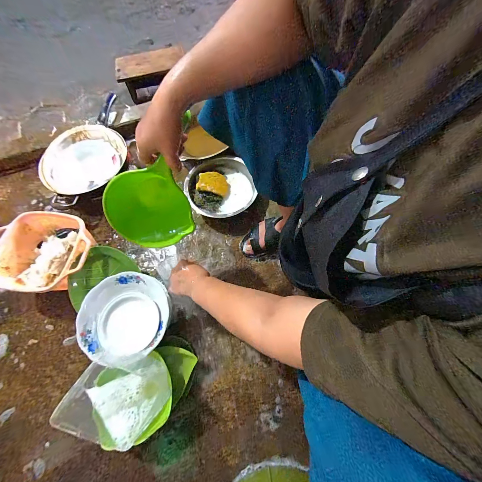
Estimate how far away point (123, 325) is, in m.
0.52
